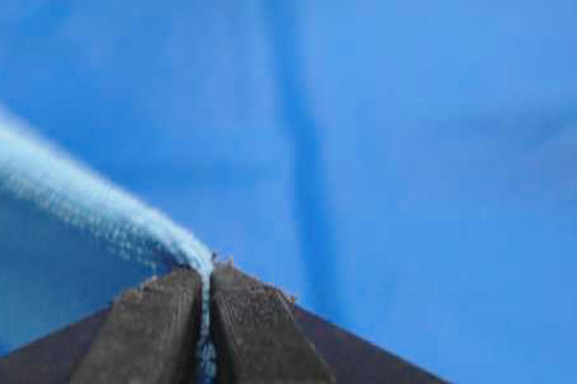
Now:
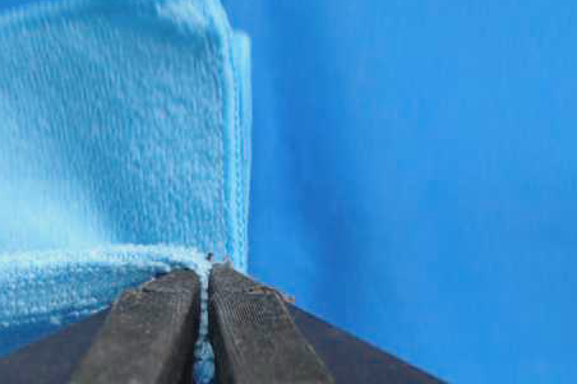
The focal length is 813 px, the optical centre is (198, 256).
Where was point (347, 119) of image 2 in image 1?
[321, 119]
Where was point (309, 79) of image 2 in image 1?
[301, 100]
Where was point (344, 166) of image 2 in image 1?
[319, 142]
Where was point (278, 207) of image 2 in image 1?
[285, 162]
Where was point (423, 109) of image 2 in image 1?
[361, 114]
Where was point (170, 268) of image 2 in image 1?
moved
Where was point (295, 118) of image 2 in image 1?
[294, 119]
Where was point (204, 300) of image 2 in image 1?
moved
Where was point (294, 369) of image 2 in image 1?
on the gripper
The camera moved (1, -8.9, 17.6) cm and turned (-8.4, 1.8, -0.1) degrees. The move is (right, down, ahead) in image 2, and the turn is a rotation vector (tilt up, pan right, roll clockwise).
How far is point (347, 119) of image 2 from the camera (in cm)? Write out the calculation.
Same point in image 1: (321, 119)
Lens distortion: small
Without the rotation = (321, 119) rotated by (8.4, -1.8, 0.1) degrees = (299, -7)
Shift in y = -7 - 119 = -126 px
Pixels from centre = -7 - 256 = -263 px
Depth = (focal length * move down - pixels from centre * move ahead) / shift = (813 * (-8.9) - (-263) * 17.6) / (-126) = (-7235.7 - (-4628.8)) / (-126) = -2606.9 / (-126) = 20.7 cm
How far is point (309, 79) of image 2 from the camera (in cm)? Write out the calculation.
Same point in image 1: (301, 100)
Lens distortion: small
Without the rotation = (301, 100) rotated by (8.4, -1.8, 0.1) degrees = (279, -27)
Shift in y = -27 - 79 = -106 px
Pixels from centre = -27 - 256 = -283 px
Depth = (focal length * move down - pixels from centre * move ahead) / shift = (813 * (-8.9) - (-283) * 17.6) / (-106) = (-7235.7 - (-4980.8)) / (-106) = -2254.9 / (-106) = 21.3 cm
